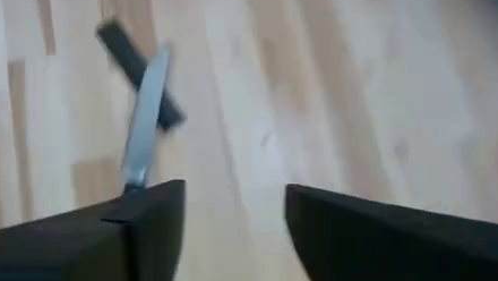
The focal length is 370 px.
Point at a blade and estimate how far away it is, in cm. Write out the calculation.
Pixel: (144, 121)
Edges: (132, 184), (159, 49)
Size in pixels = sqrt((159 - 132)^2 + (184 - 49)^2) = 138 px
Real size: about 12.0 cm
Depth = focal length * real size / size in pixels = 370 * 12.0 / 138 = 32.2 cm
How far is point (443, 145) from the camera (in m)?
0.32
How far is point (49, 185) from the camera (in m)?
0.30
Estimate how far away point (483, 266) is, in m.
0.05
